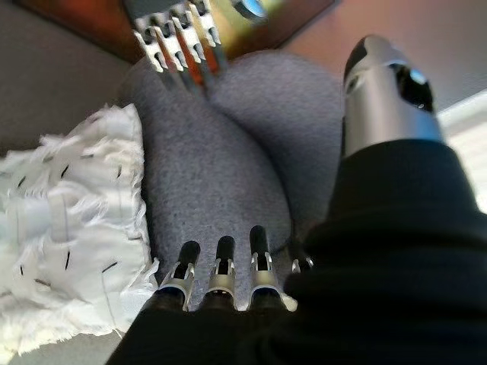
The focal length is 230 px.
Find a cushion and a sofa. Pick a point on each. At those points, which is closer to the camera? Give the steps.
Cushion: at (69, 205), depth ≈ 37.7 cm
Sofa: at (206, 175), depth ≈ 54.9 cm
Comparison: 37.7 < 54.9
Closer to the camera: cushion
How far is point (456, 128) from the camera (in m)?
1.310
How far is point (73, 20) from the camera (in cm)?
93.5
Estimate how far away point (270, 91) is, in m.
0.771
